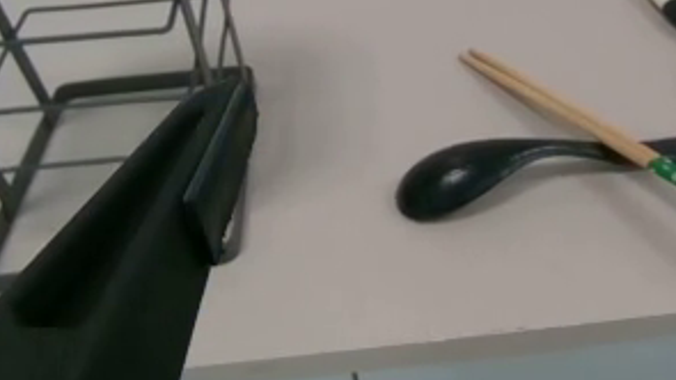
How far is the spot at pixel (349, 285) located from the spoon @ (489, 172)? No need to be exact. 3 inches
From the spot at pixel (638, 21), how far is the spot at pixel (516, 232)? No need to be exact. 9 inches
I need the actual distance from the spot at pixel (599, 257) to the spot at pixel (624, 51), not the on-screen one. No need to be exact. 7 inches
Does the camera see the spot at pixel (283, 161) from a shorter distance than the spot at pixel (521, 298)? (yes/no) No
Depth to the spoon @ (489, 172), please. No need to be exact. 14 inches
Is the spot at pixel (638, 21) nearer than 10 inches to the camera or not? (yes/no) No
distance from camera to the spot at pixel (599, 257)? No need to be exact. 13 inches
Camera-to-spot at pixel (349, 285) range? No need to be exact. 14 inches
